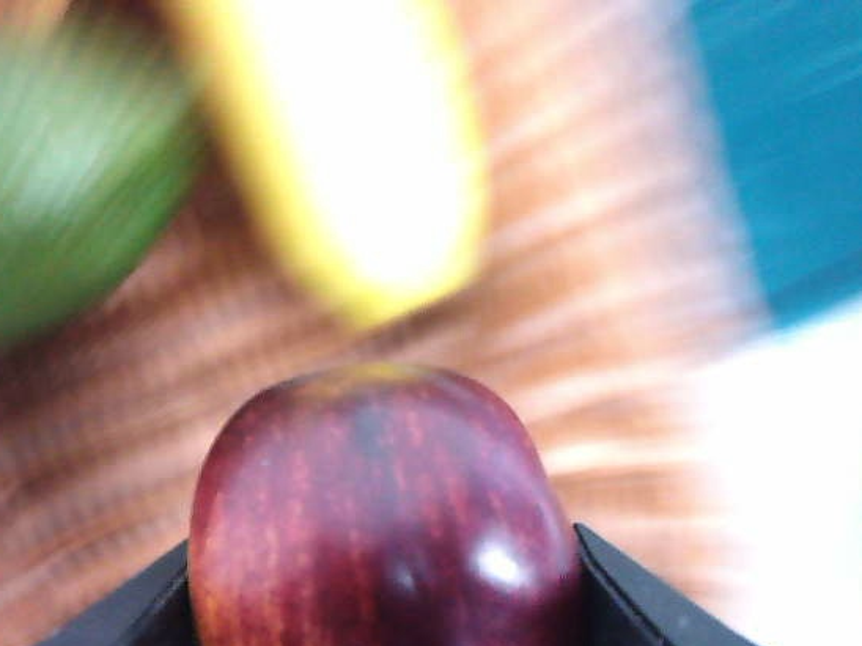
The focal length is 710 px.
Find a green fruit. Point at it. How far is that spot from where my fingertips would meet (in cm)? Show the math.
Where the fingertips would meet: pixel (398, 549), depth ≈ 12.3 cm
Green fruit: pixel (40, 161), depth ≈ 13.6 cm
Forward = object depth − fingertip depth = 13.6 − 12.3 = 1.3 cm
Right of the fingertips ≈ -6.8 cm
Down from the fingertips ≈ -7.1 cm
Total distance = √(forward² + right² + down²) = √(1.3² + (-6.8)² + (-7.1)²) = 9.9 cm
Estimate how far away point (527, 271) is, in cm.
17.4
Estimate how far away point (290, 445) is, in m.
0.093
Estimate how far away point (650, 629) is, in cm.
8.8
